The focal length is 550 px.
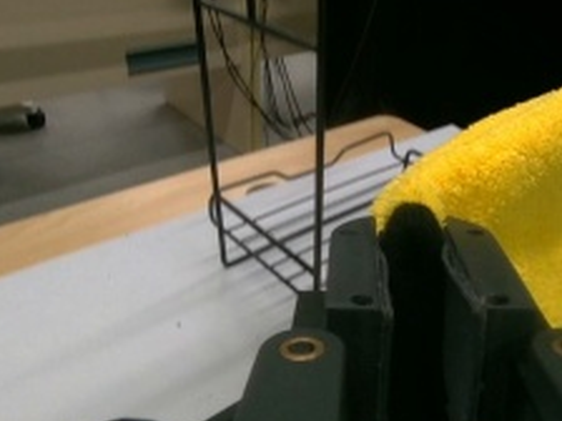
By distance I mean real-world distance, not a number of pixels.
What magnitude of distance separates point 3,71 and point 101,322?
1.174m

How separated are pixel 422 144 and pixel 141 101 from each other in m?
1.816

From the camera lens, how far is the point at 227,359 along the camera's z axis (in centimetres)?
33.8

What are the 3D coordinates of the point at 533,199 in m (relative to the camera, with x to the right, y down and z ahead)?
(0.063, -0.003, 0.130)

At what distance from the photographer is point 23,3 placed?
1305 mm

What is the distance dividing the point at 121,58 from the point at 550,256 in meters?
1.480

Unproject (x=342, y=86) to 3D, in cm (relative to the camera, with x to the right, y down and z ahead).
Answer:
(19.4, -38.0, 167.7)

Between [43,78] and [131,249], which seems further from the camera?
[43,78]

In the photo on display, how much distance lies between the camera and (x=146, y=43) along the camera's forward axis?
1.505 m

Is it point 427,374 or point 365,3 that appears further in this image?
point 365,3

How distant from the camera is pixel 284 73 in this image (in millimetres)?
1828

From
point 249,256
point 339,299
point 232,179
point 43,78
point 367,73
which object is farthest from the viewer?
point 367,73

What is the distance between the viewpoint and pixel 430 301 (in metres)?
0.081

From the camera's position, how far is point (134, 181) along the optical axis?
1727 millimetres

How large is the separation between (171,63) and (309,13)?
0.474m

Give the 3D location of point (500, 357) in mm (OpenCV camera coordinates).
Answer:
(26, 18, 62)

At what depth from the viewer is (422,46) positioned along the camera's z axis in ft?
4.756

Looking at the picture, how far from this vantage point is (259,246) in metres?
0.437

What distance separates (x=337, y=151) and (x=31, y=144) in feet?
5.134

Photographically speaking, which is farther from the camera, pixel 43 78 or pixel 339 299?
pixel 43 78

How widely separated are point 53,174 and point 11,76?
0.441 metres

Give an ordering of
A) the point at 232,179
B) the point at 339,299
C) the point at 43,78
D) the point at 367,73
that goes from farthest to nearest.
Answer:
the point at 367,73 → the point at 43,78 → the point at 232,179 → the point at 339,299

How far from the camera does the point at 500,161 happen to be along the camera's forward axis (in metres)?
0.121
